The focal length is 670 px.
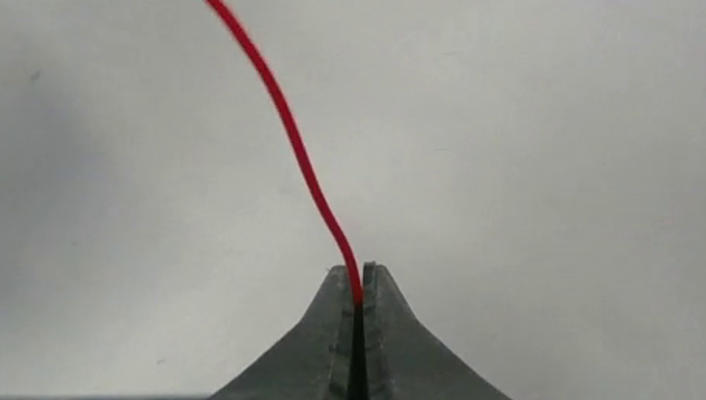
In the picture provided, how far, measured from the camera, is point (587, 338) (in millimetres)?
203

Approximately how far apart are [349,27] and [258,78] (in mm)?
43

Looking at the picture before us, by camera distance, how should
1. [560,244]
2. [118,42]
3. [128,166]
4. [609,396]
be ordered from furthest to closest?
1. [118,42]
2. [128,166]
3. [560,244]
4. [609,396]

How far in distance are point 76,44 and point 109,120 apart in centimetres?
4.9

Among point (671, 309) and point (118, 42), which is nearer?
point (671, 309)

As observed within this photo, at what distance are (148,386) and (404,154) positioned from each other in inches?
4.66

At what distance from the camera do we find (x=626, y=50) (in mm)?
246

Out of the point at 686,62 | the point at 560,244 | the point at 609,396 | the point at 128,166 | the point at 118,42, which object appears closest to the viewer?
the point at 609,396

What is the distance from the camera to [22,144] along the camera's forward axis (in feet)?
0.90

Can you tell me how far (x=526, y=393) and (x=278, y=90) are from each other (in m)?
0.15

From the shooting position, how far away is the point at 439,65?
0.26 m

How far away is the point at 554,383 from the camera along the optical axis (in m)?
0.20

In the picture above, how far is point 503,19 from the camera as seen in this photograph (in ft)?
0.86

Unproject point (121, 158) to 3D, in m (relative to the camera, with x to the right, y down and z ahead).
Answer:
(-0.091, -0.017, 0.263)

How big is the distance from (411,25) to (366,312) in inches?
7.20

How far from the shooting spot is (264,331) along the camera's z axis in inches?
8.74

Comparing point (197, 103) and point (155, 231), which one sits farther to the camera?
point (197, 103)

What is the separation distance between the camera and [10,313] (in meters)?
0.24

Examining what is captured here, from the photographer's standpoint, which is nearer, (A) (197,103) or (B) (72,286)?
(B) (72,286)

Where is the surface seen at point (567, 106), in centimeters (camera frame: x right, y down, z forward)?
(7.7, -3.4, 24.0)

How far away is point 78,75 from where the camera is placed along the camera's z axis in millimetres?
287

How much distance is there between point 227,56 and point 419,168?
0.10m

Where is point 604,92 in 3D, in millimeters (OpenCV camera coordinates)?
(91, -40, 240)
